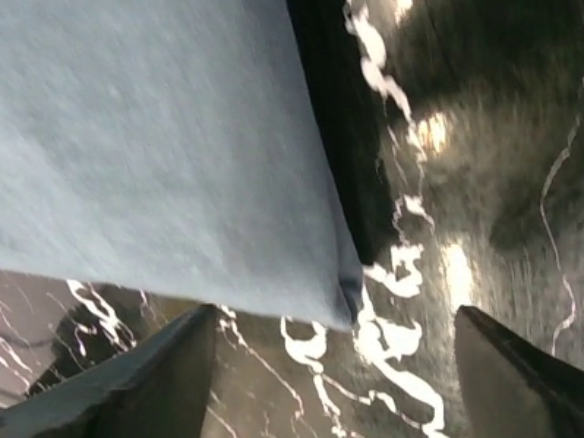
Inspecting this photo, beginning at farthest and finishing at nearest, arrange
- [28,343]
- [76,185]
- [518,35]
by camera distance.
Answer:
[28,343] → [76,185] → [518,35]

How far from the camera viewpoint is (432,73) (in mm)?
123

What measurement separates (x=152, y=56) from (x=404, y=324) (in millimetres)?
112

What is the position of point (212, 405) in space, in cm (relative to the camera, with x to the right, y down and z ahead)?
(-4.3, 10.2, 31.4)

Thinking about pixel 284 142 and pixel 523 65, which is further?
pixel 284 142

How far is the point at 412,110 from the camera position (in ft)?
0.43

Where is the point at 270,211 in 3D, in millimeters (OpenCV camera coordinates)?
(-5, -2, 147)

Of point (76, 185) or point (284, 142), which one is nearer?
point (284, 142)

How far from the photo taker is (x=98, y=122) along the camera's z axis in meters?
0.15

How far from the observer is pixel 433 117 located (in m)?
0.13

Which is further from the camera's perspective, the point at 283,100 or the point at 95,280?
the point at 95,280

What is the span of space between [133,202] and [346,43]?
74mm

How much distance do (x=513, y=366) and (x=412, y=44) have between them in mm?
69

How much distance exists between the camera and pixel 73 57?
0.446 ft

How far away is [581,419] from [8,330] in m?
0.41

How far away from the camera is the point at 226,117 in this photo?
13.2cm

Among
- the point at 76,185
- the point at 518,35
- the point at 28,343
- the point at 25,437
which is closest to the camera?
the point at 25,437

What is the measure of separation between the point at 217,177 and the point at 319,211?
0.03 m

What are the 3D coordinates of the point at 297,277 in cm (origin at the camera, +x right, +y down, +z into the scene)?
(0.2, 1.6, 15.7)

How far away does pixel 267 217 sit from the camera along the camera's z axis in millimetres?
148

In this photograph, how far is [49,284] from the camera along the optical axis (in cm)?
31.2

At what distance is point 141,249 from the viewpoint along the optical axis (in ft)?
0.58

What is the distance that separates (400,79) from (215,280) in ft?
0.26
